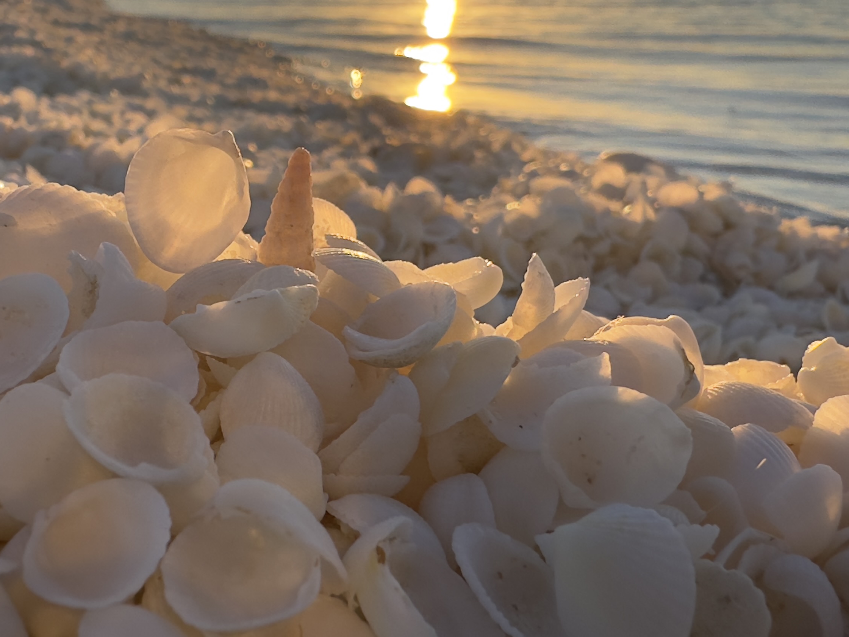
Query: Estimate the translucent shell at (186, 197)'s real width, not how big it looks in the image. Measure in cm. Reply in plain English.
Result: Side to side, the width of the translucent shell at (186, 197) is about 1.2 centimeters.
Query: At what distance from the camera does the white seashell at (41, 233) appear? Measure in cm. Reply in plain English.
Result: From the lens, the white seashell at (41, 233) is about 11.6 centimeters away.
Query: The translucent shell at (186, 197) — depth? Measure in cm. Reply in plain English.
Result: From the viewpoint of this photo, the translucent shell at (186, 197) is 11.8 centimeters away.
